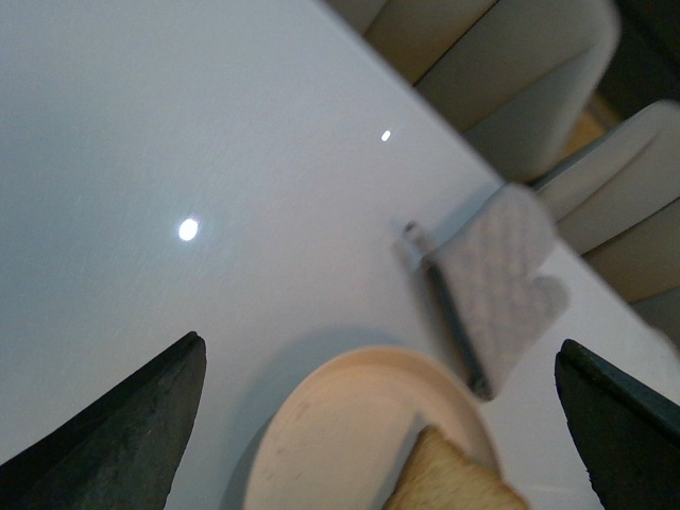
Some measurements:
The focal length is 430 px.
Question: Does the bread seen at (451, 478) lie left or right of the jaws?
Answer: right

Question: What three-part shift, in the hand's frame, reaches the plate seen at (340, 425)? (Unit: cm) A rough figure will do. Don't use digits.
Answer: left: one centimetre, down: nineteen centimetres, forward: thirteen centimetres

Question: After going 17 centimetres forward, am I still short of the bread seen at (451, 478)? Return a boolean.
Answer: false

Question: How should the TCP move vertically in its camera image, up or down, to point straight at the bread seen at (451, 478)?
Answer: down

